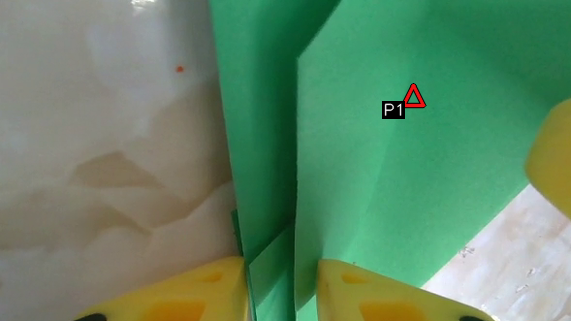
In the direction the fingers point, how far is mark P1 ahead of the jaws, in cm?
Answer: 3.0
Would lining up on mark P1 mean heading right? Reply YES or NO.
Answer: YES
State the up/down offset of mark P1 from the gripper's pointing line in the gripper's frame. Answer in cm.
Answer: up 3.6
